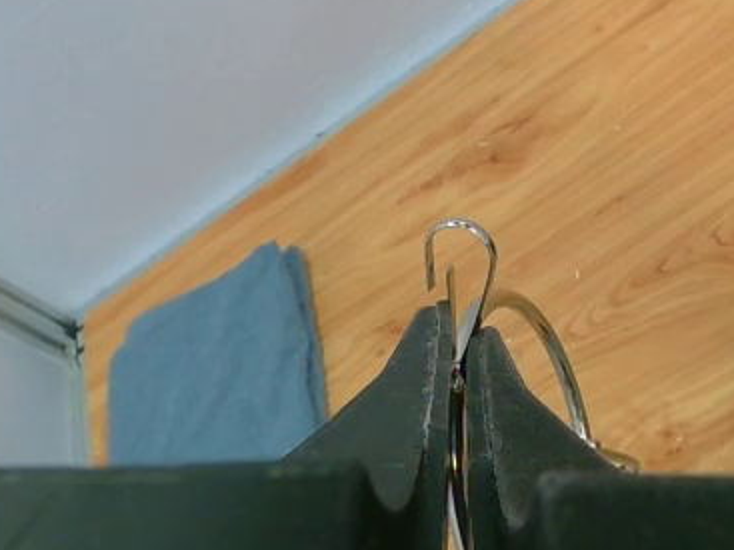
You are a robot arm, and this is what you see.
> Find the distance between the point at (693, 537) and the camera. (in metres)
0.031 metres
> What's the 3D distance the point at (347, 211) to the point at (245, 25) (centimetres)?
18.5 centimetres
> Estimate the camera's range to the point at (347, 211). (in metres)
0.684 metres
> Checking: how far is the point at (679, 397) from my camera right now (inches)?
17.3 inches
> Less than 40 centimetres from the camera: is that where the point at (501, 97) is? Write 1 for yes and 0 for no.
0
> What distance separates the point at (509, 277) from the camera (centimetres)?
55.3 centimetres
